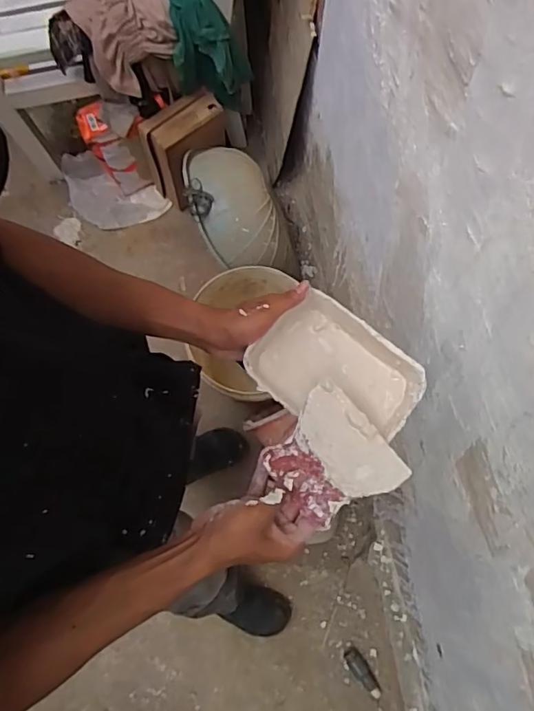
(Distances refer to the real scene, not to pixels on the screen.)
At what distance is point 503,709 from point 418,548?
0.348 m

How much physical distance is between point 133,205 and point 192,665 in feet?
4.570

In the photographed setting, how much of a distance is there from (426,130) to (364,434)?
40.4 centimetres

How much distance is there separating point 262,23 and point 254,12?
0.040m

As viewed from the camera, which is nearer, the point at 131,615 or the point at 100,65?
the point at 131,615

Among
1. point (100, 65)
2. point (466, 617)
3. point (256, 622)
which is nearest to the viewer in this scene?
point (466, 617)

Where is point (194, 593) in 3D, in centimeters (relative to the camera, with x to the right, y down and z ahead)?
(-12.3, 40.3, 90.1)

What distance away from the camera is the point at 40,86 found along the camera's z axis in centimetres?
138.6

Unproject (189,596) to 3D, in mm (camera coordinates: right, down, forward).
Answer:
(-133, 413, 911)

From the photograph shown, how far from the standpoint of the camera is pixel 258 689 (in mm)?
1439

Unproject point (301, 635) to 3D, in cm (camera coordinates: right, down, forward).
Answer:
(9.4, 77.7, 147.2)

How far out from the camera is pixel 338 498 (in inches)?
20.27

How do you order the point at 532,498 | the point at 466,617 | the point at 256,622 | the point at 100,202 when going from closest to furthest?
the point at 532,498, the point at 466,617, the point at 256,622, the point at 100,202

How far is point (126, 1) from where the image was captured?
1.219 meters

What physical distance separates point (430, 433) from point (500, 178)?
46.5cm

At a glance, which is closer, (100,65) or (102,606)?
(102,606)

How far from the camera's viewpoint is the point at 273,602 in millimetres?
1467

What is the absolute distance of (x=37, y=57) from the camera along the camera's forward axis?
4.186 feet

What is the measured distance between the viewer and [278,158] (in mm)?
1685

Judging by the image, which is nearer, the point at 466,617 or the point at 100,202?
the point at 466,617

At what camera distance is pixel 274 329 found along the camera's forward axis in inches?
23.22

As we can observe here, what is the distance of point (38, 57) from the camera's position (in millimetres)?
1277

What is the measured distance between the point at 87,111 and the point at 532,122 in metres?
1.278
